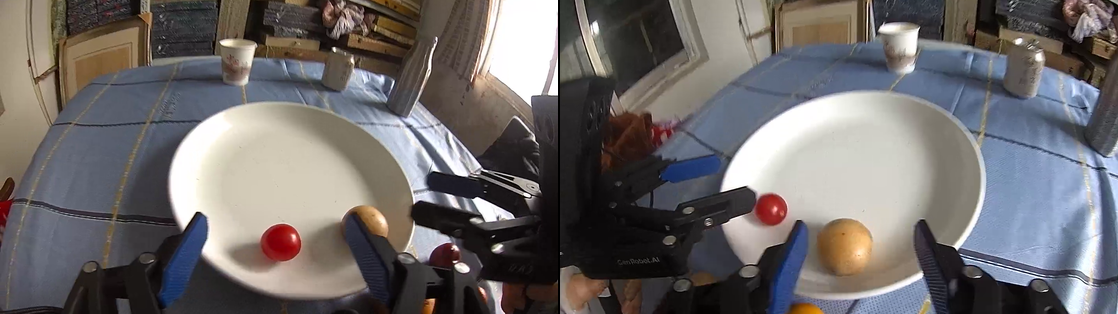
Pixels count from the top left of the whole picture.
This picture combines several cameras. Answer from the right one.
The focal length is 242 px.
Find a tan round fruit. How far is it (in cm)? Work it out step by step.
Location: (845, 247)
Endpoints: (817, 247), (872, 247)
Apparent size = 872 - 817 = 55 px
Physical size ~ 4.0 cm
Distance = focal length * physical size / apparent size = 242 * 4.0 / 55 = 17.6 cm
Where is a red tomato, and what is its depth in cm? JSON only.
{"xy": [771, 209], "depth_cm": 19.9}
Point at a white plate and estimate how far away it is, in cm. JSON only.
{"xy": [861, 132], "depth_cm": 29.9}
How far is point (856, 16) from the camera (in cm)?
111.1
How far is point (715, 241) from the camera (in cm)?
21.7
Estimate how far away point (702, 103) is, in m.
1.125
